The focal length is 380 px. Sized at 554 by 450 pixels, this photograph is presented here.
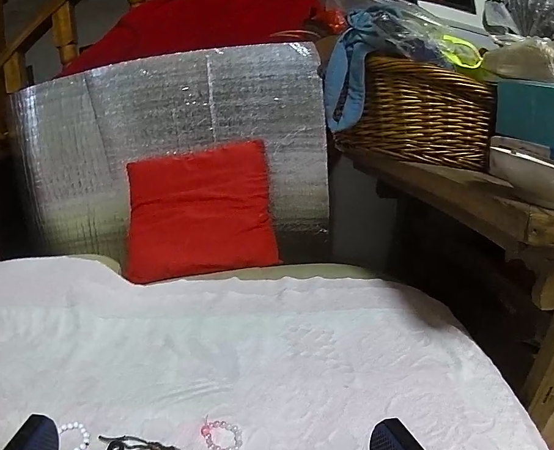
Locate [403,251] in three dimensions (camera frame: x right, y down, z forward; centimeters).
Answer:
(42.9, 7.4, 122.9)

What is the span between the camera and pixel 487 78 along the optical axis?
67.2cm

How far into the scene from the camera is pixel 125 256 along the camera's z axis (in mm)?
1179

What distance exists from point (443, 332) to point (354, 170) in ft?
2.23

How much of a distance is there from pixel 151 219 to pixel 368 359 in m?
0.71

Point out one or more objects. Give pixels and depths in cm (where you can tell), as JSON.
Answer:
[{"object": "wicker basket", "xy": [413, 117], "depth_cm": 71.3}, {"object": "pink bead bracelet", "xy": [222, 438]}]

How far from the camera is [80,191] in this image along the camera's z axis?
3.654 feet

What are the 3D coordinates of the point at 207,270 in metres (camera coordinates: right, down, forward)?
(-0.175, 0.115, 0.938)

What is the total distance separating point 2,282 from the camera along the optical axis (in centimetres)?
72.0

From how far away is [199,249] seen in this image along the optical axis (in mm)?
955

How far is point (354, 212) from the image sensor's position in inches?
47.55

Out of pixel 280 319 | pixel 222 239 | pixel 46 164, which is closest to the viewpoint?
pixel 280 319

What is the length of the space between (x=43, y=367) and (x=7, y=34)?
1.33m

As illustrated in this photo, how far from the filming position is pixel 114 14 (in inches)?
43.17

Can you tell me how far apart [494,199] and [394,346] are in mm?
273

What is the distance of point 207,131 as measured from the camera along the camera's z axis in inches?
43.25

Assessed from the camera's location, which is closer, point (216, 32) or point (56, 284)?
point (56, 284)

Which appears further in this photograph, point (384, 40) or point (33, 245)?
point (33, 245)
